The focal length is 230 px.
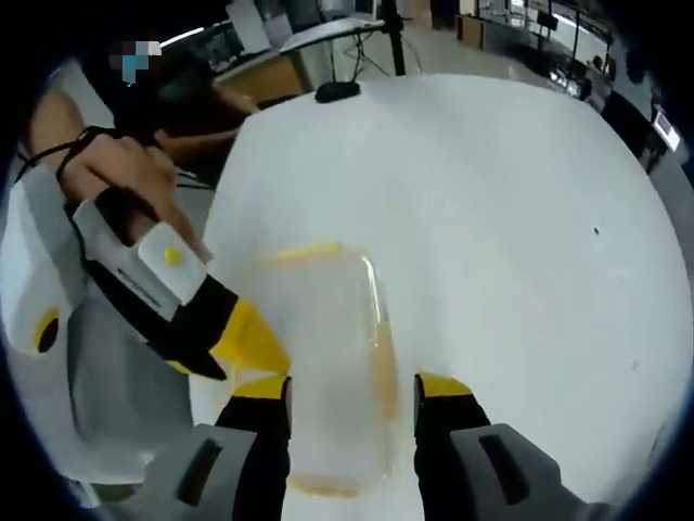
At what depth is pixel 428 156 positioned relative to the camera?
0.914 ft

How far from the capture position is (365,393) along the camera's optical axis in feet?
0.601

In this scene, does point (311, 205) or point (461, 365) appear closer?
point (461, 365)

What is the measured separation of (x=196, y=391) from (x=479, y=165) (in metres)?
0.479

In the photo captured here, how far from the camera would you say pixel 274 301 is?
0.778ft

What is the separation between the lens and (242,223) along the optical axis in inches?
11.62

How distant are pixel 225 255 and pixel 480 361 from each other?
325mm

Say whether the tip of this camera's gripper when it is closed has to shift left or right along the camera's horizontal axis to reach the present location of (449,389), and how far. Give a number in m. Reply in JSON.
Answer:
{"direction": "right", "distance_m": 0.030}

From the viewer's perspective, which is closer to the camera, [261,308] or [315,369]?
[315,369]

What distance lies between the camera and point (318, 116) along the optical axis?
1.237 ft

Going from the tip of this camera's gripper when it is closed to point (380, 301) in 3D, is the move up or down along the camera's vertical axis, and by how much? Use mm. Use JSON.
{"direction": "up", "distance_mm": 22}

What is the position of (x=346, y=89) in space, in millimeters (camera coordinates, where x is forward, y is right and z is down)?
(380, -9, -374)

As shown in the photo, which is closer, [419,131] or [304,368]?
[304,368]

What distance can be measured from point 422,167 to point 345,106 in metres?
0.238

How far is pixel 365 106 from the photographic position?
36.3cm

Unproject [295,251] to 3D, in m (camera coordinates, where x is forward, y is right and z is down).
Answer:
(0.256, -0.063, -0.017)

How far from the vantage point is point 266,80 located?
48.45 inches

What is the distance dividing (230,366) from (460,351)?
23.9 centimetres

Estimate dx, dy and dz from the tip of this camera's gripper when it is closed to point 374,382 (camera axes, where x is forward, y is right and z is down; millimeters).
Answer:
(58, 10, 49)

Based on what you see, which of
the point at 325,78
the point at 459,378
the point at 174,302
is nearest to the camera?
the point at 174,302

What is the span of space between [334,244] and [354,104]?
1.062ft

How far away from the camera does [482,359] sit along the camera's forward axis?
173mm

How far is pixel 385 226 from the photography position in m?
0.246

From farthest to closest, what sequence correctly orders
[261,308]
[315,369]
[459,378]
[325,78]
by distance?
[325,78]
[261,308]
[315,369]
[459,378]

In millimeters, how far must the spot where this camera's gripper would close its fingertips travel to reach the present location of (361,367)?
76

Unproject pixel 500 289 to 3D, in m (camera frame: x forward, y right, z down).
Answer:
(0.194, 0.150, 0.023)

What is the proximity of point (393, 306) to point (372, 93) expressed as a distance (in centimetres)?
44.2
